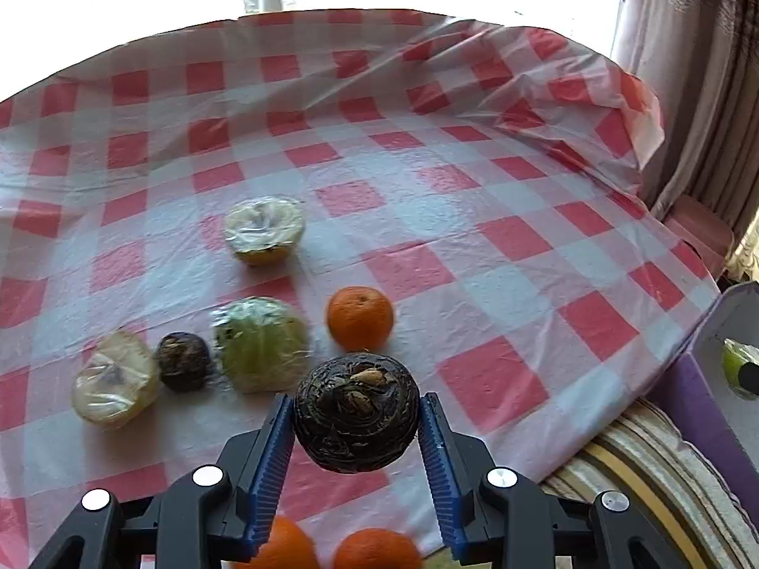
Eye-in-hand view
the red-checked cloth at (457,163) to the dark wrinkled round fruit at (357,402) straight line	38.8 cm
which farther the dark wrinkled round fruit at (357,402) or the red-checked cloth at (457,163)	the red-checked cloth
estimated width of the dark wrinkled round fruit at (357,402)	3.7 cm
